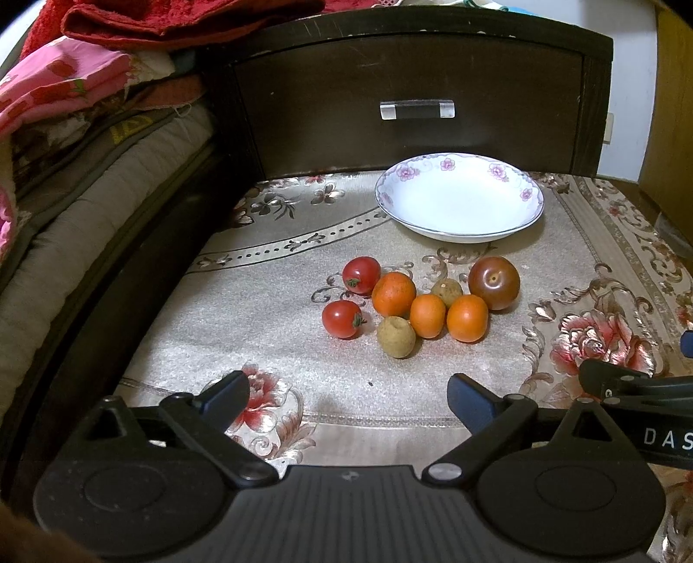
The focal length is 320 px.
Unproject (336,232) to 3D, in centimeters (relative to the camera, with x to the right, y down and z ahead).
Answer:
(-1.2, -7.2, 33.8)

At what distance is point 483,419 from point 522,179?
31.4cm

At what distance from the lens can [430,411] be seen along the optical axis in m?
0.191

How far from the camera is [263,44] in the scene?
11.47 inches

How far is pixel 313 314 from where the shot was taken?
10.31 inches

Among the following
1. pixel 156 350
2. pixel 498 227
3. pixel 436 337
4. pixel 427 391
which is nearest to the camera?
pixel 427 391

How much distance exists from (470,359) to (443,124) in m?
0.298

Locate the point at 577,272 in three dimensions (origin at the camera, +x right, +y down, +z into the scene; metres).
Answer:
(0.211, -0.026, 0.243)

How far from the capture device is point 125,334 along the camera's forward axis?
250 mm

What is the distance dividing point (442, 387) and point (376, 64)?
35.1 centimetres

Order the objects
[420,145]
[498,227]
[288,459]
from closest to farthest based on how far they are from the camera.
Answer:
[288,459], [498,227], [420,145]

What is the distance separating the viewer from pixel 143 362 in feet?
0.797

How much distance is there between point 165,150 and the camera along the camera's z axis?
1.001ft

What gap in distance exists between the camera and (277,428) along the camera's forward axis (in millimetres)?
196

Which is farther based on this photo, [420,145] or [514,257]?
[420,145]

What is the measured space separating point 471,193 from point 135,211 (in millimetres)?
376

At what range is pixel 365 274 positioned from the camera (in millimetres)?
256

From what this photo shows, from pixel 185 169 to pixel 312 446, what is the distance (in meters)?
0.362

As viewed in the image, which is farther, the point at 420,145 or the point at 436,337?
the point at 420,145

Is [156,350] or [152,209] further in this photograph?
[152,209]

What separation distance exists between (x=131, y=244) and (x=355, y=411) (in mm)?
268

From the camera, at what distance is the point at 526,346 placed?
0.684ft

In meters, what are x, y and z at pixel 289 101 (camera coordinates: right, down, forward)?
(-0.076, -0.255, 0.352)
